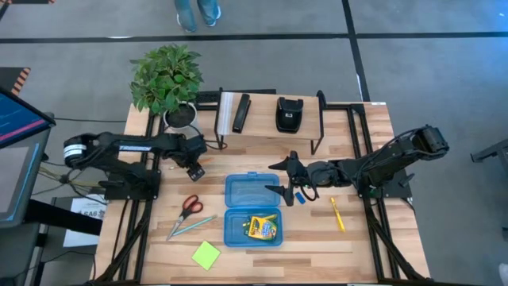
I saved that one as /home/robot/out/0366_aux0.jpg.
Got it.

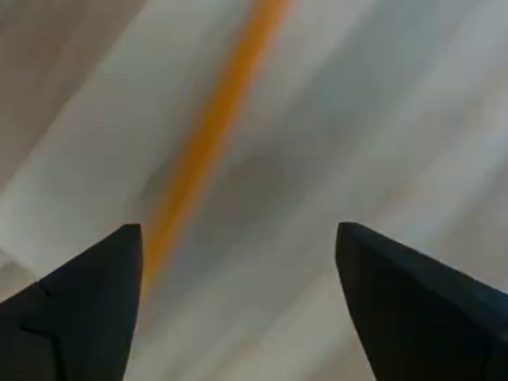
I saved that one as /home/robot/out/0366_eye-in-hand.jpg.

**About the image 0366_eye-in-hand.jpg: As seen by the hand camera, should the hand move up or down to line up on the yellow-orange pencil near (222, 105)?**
Up

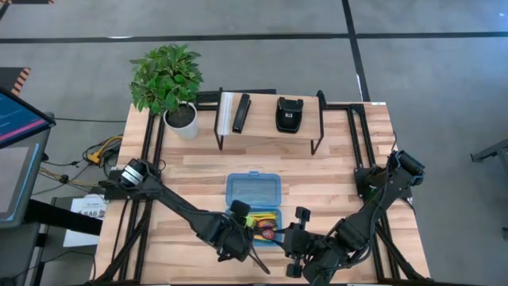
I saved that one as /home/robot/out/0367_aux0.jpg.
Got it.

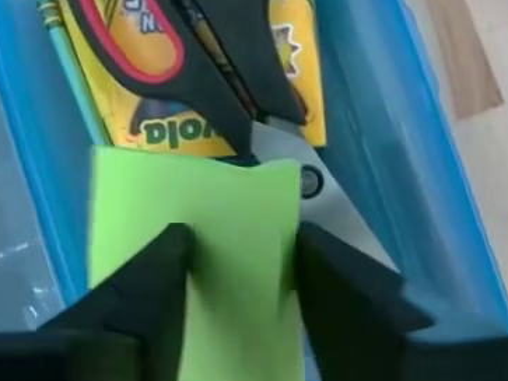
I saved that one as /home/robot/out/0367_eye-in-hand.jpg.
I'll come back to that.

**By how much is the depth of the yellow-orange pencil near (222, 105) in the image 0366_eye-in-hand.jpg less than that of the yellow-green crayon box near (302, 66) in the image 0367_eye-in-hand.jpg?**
2.6 cm

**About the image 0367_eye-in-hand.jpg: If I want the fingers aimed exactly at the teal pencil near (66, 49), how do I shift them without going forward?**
Left 6.3 cm, then up 3.7 cm

